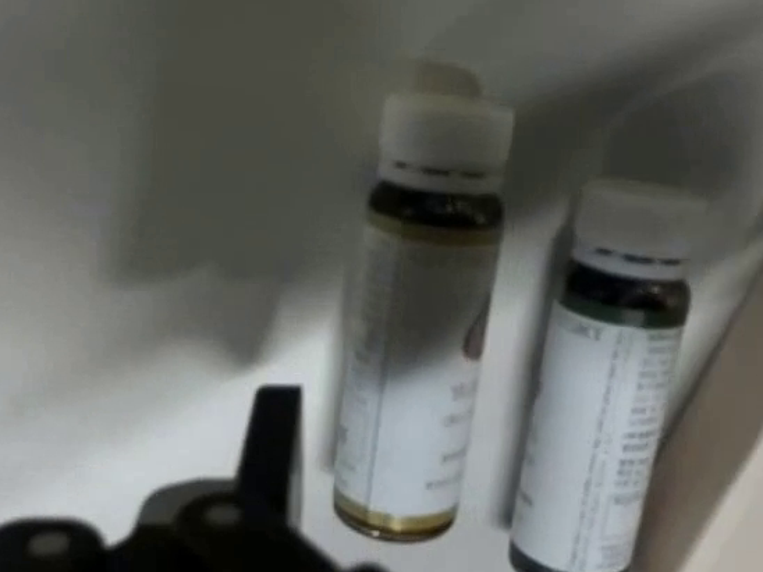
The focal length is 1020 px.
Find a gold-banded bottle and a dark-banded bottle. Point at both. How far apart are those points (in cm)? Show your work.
Gold-banded bottle: pixel (418, 351), depth ≈ 17.0 cm
Dark-banded bottle: pixel (595, 427), depth ≈ 18.1 cm
Gap across the image ≈ 3.5 cm
Depth gap = 18.1 - 17.0 = 1.1 cm
Straight-line distance = sqrt(gap across the image^2 + depth gap^2) = sqrt(3.5^2 + 1.1^2) = 3.7 cm
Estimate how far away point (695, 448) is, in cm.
19.9
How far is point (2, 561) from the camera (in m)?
0.106
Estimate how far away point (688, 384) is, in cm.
20.6
